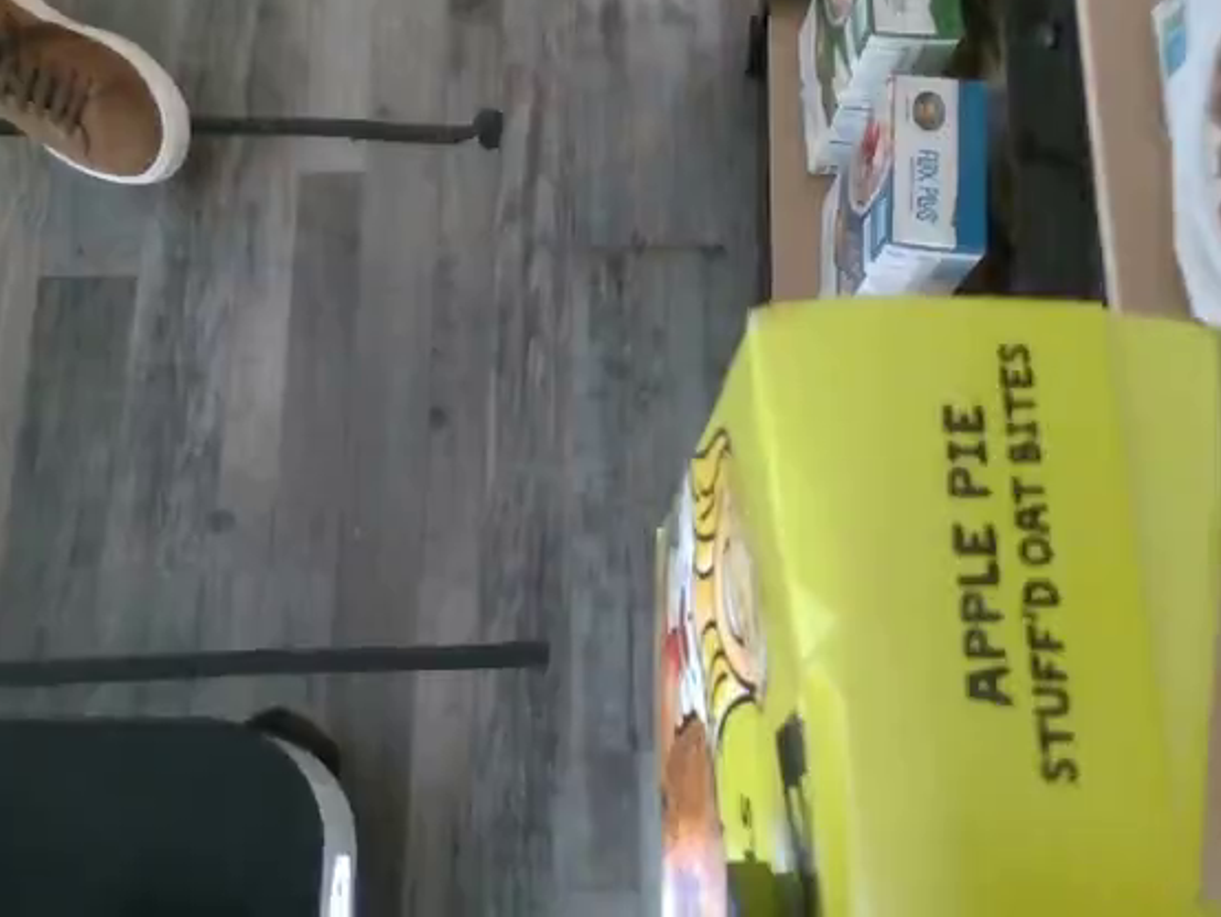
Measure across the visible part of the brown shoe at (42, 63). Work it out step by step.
Physical size ≈ 9.9 cm
Edges: (8, 122), (69, 18)
Size in the image = √((69 − 8)² + (122 − 18)²) = 121 px
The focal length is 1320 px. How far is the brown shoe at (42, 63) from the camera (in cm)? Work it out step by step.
Distance = focal length × physical size / size in the image = 1320 × 9.9 / 121 = 108.0 cm
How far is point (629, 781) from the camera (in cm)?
100.4
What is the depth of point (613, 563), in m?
1.056
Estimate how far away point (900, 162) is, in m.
0.859
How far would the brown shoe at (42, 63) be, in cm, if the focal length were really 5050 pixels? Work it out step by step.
Distance = focal length × physical size / size in the image = 5050 × 9.9 / 121 = 413.2 cm
